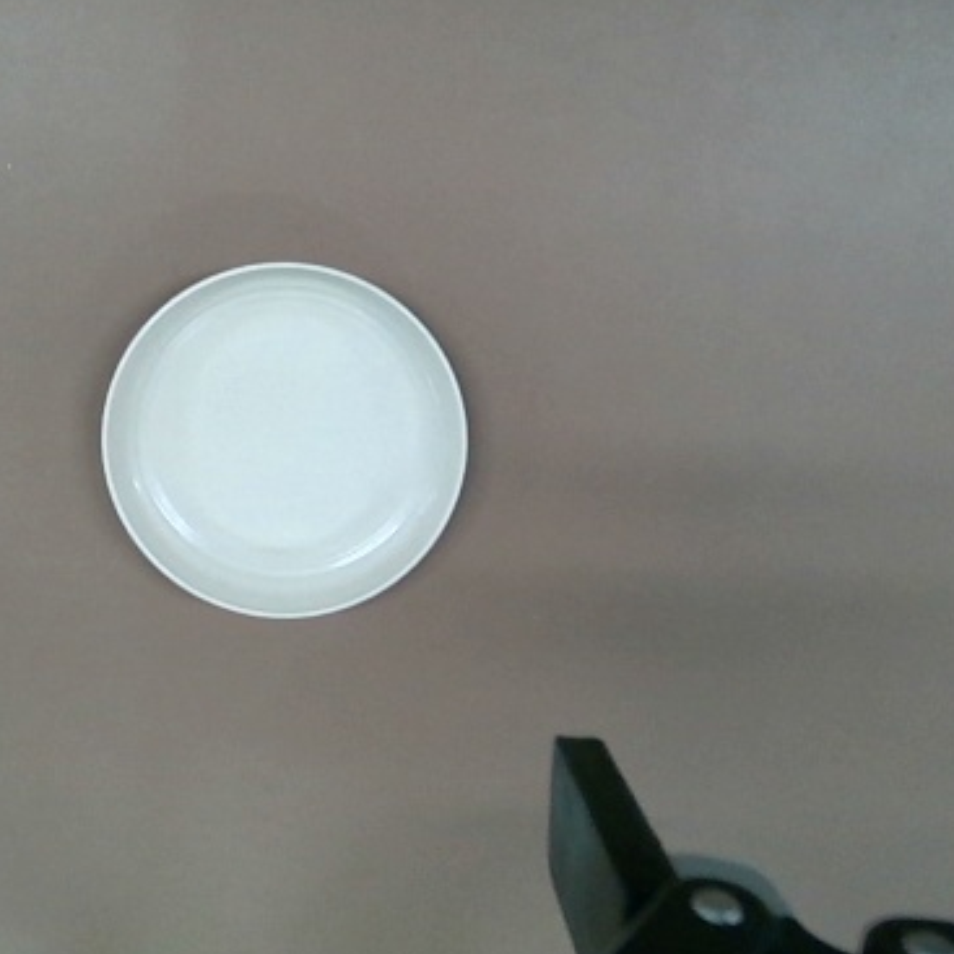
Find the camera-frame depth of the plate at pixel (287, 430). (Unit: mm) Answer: The camera is 566 mm from the plate at pixel (287, 430).
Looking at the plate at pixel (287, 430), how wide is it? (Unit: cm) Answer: Just about 20.0 cm.
